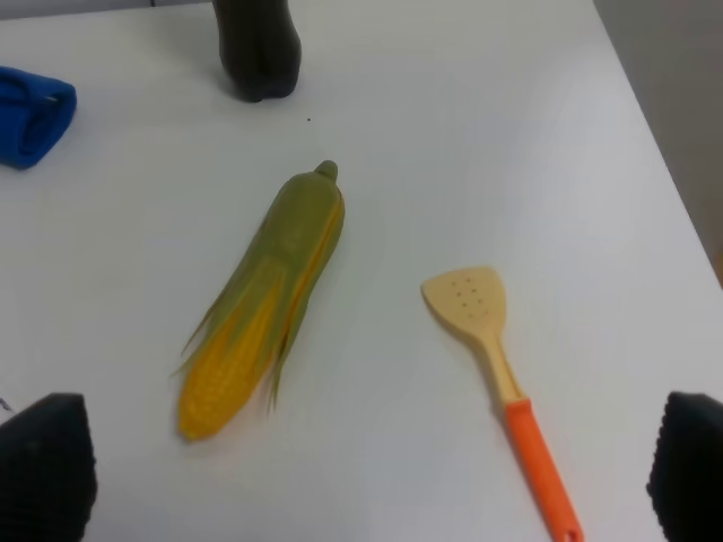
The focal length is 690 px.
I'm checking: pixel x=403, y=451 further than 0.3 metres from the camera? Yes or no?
Yes.
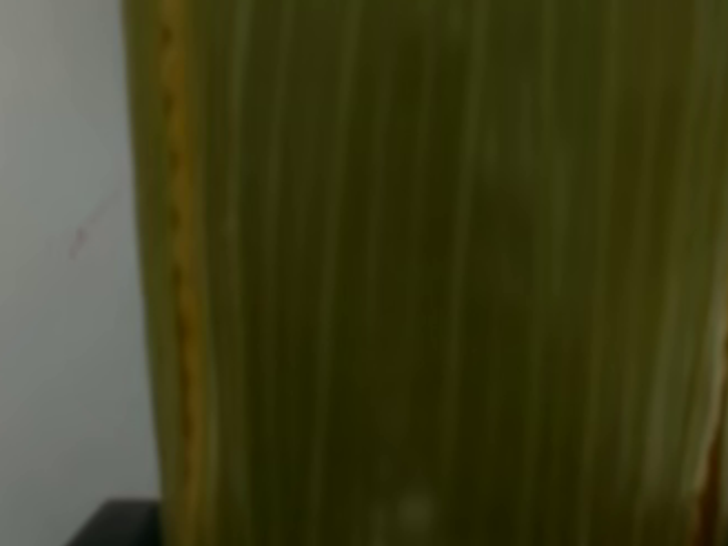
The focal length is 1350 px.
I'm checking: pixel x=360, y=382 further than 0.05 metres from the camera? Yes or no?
Yes.
